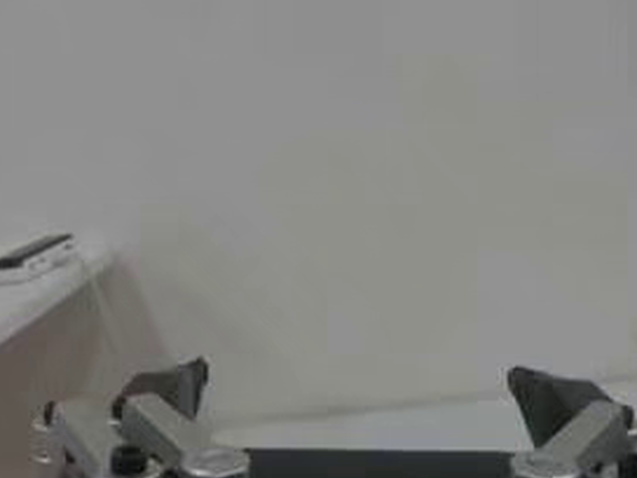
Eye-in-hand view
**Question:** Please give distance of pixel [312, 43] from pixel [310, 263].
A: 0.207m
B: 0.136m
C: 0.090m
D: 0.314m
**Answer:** A

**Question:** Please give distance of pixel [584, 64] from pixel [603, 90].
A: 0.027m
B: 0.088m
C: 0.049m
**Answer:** A

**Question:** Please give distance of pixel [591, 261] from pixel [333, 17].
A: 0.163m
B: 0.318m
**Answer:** B

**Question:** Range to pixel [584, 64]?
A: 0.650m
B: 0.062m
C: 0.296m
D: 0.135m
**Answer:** A

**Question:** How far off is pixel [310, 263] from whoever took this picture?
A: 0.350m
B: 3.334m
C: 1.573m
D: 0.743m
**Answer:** D

